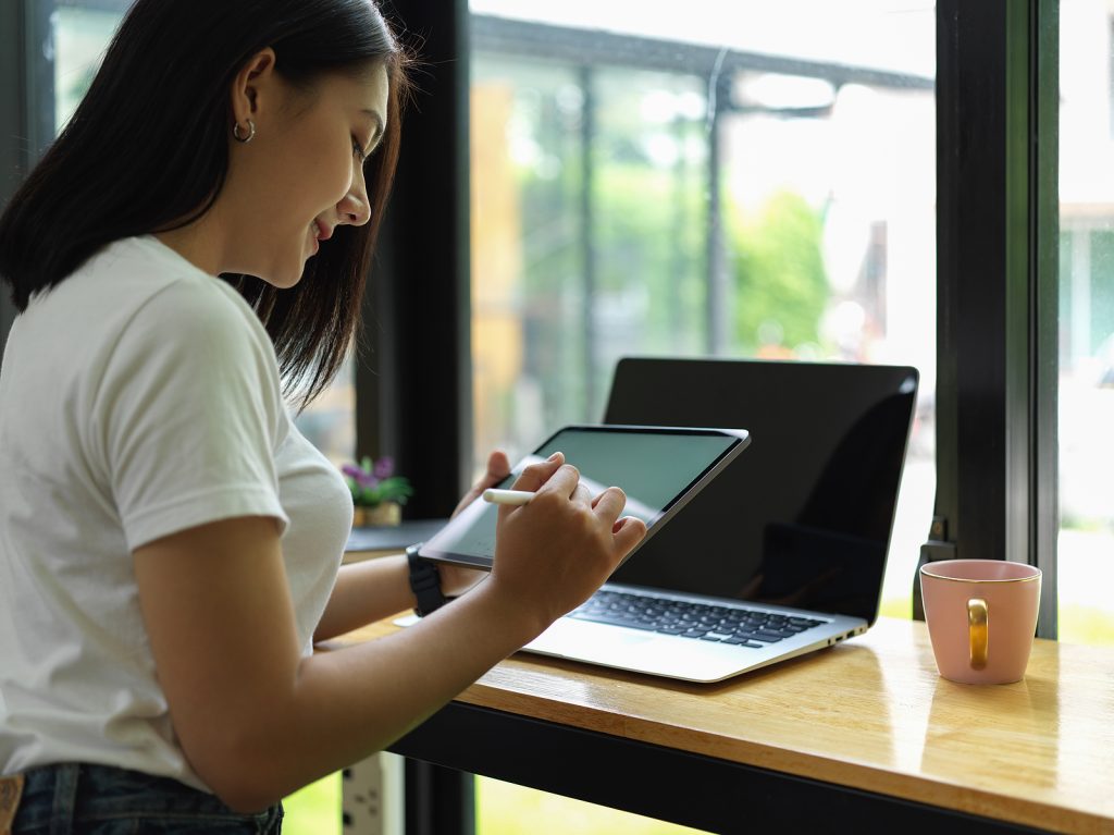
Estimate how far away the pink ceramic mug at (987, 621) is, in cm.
103.7
